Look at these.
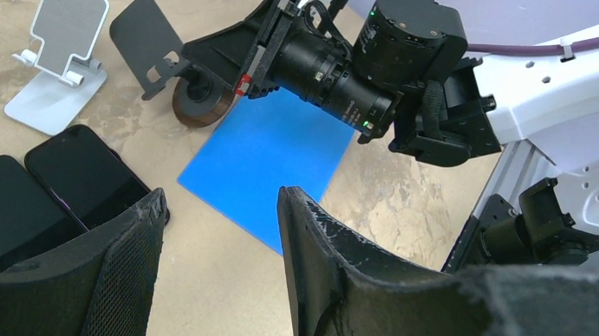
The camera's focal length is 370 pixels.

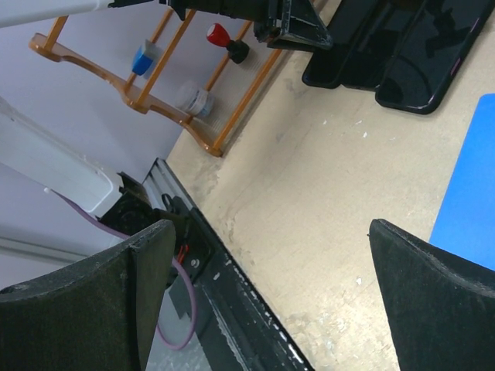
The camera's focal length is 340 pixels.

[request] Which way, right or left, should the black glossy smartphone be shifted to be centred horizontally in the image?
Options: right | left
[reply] left
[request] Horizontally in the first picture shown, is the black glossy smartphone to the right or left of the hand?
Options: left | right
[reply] left
